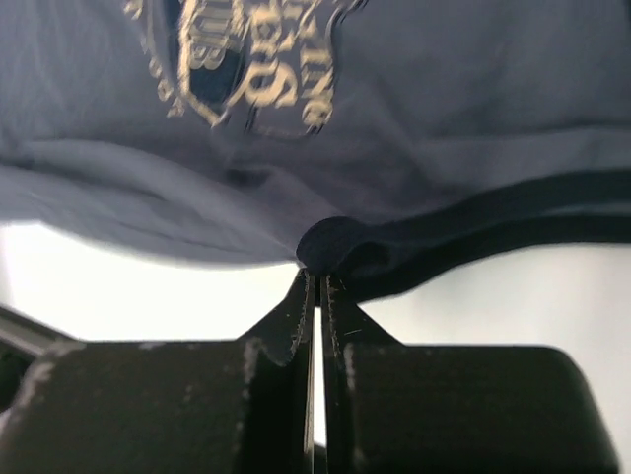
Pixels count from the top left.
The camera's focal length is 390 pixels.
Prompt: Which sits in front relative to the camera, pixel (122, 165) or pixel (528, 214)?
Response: Pixel (528, 214)

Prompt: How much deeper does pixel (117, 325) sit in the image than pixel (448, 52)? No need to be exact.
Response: 205 mm

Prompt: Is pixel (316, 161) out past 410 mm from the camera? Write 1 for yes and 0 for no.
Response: 0

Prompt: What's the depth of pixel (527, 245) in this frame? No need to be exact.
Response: 185 mm

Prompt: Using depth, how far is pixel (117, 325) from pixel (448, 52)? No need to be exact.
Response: 393 mm

